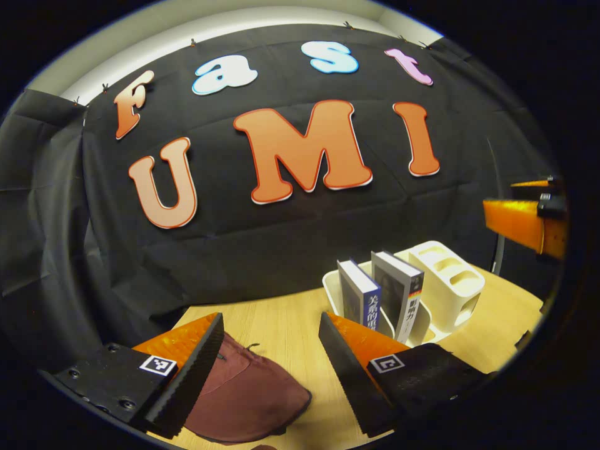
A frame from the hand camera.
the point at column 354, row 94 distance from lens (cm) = 49
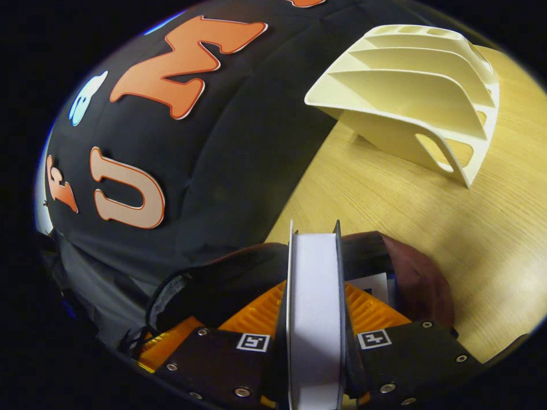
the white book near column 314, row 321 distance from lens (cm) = 9
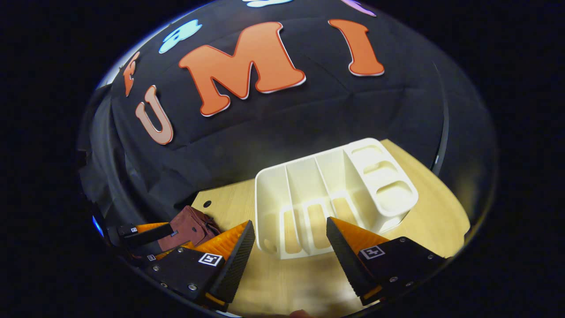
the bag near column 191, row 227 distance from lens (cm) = 36
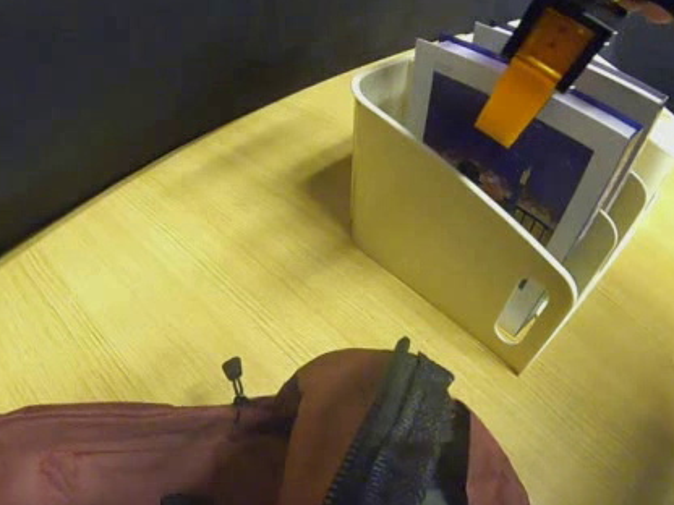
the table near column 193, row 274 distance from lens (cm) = 47
